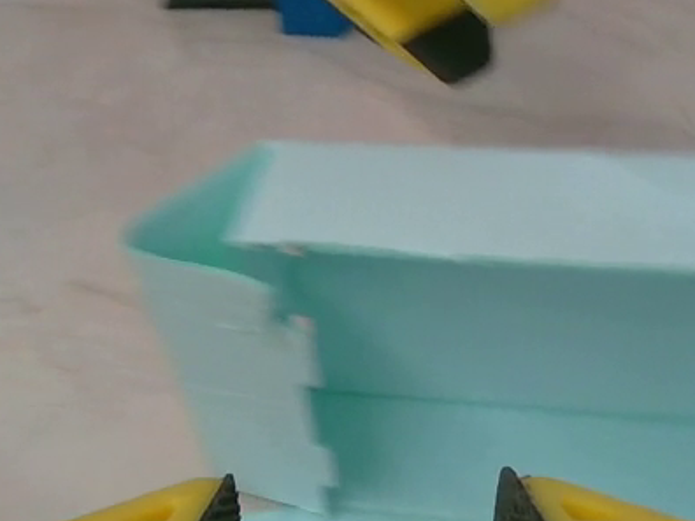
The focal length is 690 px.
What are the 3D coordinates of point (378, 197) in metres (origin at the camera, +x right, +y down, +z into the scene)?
(0.007, -0.014, 0.153)

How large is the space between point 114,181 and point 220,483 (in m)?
0.273

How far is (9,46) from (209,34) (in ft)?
0.435

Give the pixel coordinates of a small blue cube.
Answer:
[309,7]

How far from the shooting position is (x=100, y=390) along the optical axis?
0.248 metres

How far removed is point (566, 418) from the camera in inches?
8.83

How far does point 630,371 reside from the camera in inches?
8.03

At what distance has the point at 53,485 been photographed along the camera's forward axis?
0.734ft

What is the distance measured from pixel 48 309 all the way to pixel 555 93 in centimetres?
26.2

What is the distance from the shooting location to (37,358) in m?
0.261

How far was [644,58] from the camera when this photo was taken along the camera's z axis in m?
0.371

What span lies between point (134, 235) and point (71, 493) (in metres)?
0.113

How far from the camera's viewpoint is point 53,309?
0.912ft

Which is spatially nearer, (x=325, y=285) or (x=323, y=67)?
(x=325, y=285)

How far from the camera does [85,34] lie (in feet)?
1.468

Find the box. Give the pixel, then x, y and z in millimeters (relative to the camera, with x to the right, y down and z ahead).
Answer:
[560,306], at (59, 13, 189)

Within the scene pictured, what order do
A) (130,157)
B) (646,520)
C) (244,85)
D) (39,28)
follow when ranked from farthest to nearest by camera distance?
(39,28) > (244,85) > (130,157) > (646,520)

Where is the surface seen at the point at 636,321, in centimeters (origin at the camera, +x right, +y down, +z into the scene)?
(8.0, 1.7, 18.8)

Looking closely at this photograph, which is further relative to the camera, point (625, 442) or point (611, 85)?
point (611, 85)
